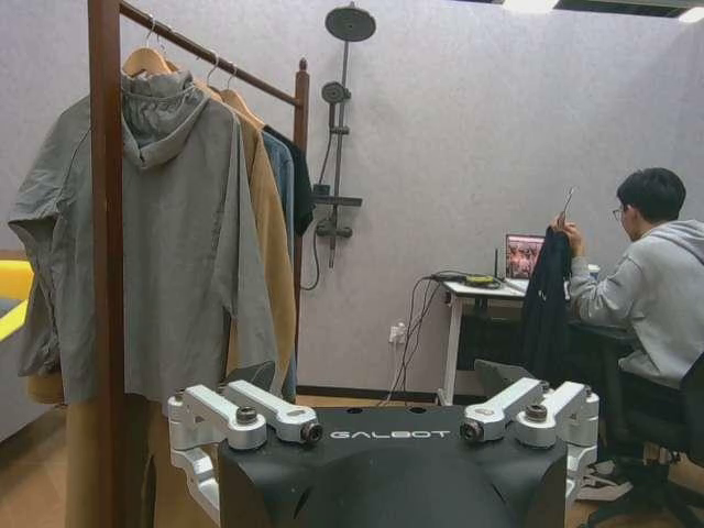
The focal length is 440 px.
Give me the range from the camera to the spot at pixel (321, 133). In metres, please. approx. 2.325 metres
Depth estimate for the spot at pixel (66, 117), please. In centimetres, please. approx. 86.3 centimetres
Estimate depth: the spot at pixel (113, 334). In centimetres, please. approx. 84.6 centimetres
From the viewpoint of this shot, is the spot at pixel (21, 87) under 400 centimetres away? yes
